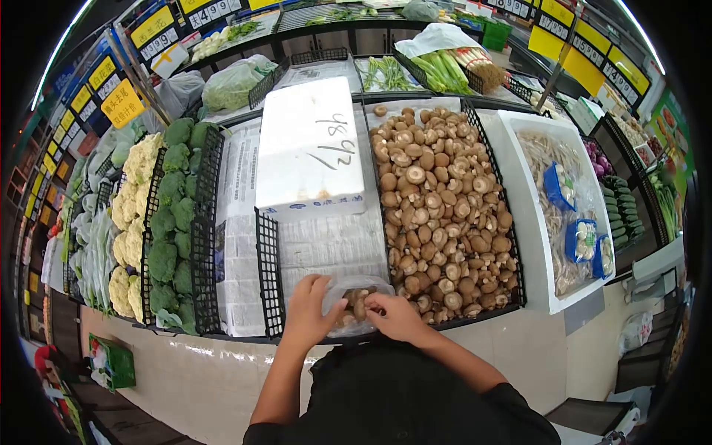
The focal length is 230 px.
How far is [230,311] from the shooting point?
22.37 inches

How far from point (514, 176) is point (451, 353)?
497 millimetres

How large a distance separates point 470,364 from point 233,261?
65.9 centimetres

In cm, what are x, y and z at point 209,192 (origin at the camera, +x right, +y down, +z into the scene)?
(-51.1, -13.1, 69.2)

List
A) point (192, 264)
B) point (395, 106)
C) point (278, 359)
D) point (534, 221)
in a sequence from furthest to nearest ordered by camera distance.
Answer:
point (395, 106)
point (192, 264)
point (534, 221)
point (278, 359)

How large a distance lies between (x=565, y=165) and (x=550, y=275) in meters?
0.401

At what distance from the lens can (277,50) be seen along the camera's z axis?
2.068 meters

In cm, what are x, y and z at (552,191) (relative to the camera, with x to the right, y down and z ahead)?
(54.8, -10.2, 44.2)

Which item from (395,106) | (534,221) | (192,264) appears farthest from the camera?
(395,106)

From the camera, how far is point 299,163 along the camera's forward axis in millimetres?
545

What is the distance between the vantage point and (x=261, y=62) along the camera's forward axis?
96.5cm

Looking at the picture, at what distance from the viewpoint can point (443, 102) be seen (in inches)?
28.94

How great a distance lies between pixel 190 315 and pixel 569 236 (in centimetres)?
116.4

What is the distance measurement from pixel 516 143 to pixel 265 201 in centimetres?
69.7

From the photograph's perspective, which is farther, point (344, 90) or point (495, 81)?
point (495, 81)

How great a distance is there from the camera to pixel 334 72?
1.106m

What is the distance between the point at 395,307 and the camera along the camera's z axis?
422 millimetres

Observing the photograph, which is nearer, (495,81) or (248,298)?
(248,298)

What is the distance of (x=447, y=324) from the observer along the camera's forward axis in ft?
1.771

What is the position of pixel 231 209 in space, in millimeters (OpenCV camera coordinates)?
(-396, -64, 670)

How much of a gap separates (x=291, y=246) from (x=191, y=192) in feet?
1.316

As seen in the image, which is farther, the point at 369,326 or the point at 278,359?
the point at 369,326

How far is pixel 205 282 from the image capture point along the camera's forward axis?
2.004 ft
